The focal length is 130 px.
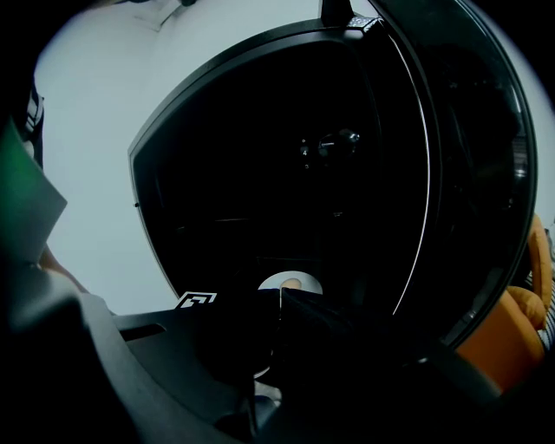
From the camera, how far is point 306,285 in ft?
0.989

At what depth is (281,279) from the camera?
1.103ft
